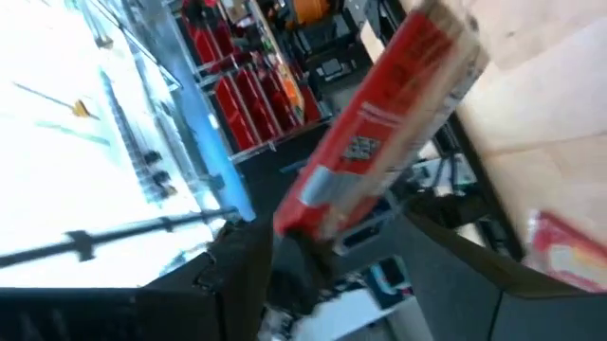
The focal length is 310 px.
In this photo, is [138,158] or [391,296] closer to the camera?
[391,296]

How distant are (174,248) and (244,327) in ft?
11.679

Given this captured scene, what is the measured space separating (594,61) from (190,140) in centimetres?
456.0

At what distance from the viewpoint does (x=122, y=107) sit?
13.605 feet

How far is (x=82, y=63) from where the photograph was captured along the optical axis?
3.788 metres

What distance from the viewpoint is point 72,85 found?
3459mm

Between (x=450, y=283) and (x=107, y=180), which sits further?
(x=107, y=180)

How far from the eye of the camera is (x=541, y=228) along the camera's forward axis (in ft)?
1.276

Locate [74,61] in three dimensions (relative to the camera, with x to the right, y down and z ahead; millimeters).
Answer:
(-2784, -1354, 3675)

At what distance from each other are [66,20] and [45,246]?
371.8 centimetres

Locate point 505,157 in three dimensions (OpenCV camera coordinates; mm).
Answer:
(267, -20, 403)

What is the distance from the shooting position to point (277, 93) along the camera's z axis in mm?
3834

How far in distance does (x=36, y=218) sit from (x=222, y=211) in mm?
2232

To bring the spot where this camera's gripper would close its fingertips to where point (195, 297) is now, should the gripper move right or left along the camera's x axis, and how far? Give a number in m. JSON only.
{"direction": "left", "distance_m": 0.028}

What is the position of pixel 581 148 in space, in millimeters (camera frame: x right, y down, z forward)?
(273, -24, 299)

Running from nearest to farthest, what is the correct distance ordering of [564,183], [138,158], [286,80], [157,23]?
1. [564,183]
2. [286,80]
3. [138,158]
4. [157,23]

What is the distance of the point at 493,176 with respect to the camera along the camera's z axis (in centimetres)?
44.4

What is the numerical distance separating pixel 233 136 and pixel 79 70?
78.27 inches

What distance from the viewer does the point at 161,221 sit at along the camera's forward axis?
9.165ft

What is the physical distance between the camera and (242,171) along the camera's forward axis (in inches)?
157.72

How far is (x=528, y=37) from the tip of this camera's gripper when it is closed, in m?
0.323

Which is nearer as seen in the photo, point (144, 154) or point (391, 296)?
point (391, 296)

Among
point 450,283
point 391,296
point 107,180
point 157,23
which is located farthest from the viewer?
point 157,23

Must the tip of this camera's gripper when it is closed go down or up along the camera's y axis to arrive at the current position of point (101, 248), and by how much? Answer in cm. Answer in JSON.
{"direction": "down", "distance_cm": 45.3}

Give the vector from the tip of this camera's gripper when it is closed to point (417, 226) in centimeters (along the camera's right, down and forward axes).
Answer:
(2.3, -0.2, -1.8)

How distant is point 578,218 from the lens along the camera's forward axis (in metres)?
0.339

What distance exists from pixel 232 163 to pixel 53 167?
1901 mm
